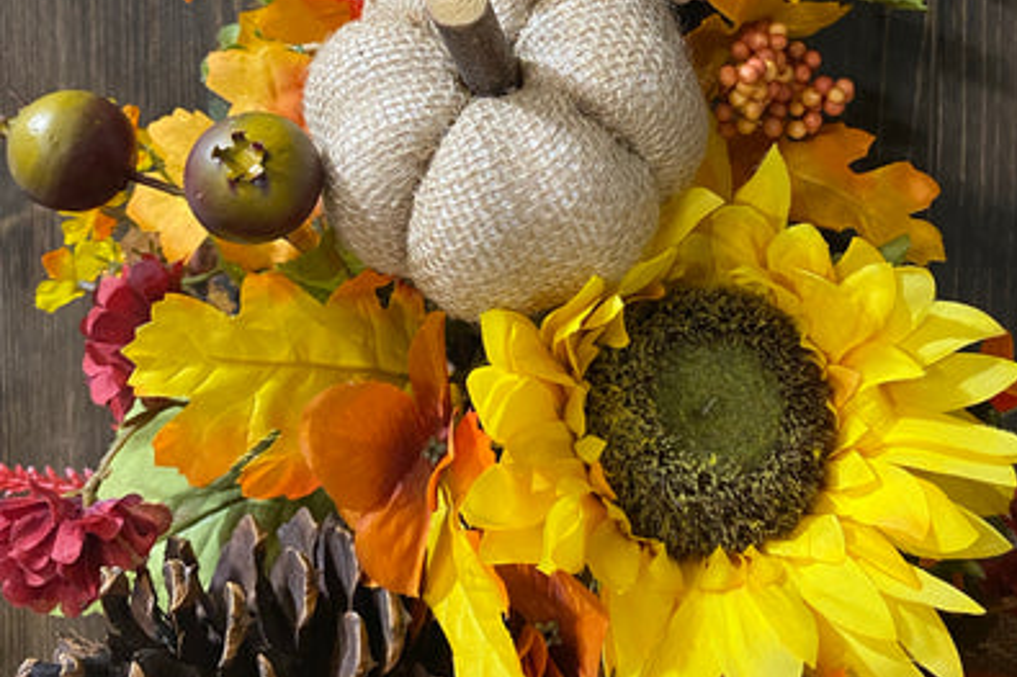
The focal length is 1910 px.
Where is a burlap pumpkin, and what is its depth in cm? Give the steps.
Location: (513, 145)
Endpoints: (328, 191), (688, 68)
Span in the image = √((688 − 328)² + (191 − 68)²) = 380 px
Actual span ≈ 9.4 cm
Distance = focal length × actual span / span in the image = 1910 × 9.4 / 380 = 47.2 cm
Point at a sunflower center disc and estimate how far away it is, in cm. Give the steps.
Location: (711, 420)
Endpoints: (686, 292), (735, 552)
Span in the image = √((735 − 686)² + (552 − 292)²) = 265 px
Actual span ≈ 6.8 cm
Distance = focal length × actual span / span in the image = 1910 × 6.8 / 265 = 49.0 cm
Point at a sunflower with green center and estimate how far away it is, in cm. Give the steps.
Location: (753, 459)
Endpoints: (495, 310), (974, 603)
Span in the image = √((974 − 495)² + (603 − 310)²) = 562 px
Actual span ≈ 14.4 cm
Distance = focal length × actual span / span in the image = 1910 × 14.4 / 562 = 48.9 cm
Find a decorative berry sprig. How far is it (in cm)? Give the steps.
Location: (776, 86)
Endpoints: (719, 73), (848, 104)
Span in the image = √((848 − 719)² + (104 − 73)²) = 133 px
Actual span ≈ 3.6 cm
Distance = focal length × actual span / span in the image = 1910 × 3.6 / 133 = 51.7 cm
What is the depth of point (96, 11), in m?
0.62
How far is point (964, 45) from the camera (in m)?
0.61
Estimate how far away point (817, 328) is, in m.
0.50
